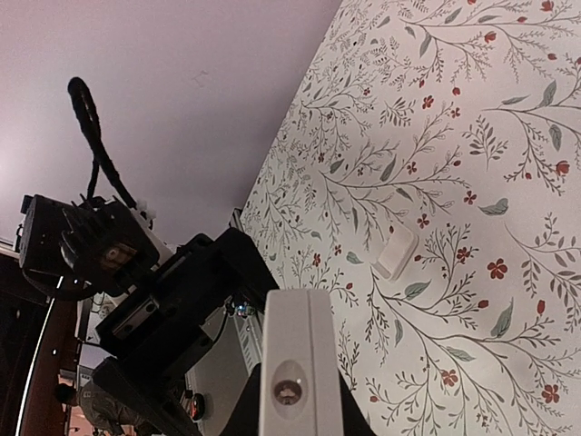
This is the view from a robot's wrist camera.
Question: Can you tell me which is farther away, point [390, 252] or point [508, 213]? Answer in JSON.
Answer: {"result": "point [390, 252]"}

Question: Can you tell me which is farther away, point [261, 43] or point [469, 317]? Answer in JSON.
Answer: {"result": "point [261, 43]"}

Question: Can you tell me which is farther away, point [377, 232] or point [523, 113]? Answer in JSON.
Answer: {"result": "point [377, 232]"}

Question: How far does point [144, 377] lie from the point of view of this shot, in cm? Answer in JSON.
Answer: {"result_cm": 16.6}

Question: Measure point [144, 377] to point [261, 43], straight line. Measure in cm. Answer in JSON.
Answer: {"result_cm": 66.5}

